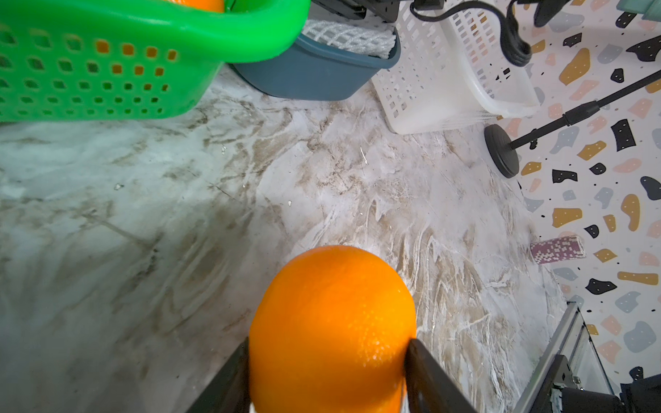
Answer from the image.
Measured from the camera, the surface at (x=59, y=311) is 10.2 cm away.
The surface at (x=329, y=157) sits 22.7 cm from the camera.
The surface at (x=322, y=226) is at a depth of 19.8 cm.
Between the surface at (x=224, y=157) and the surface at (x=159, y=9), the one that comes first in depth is the surface at (x=159, y=9).
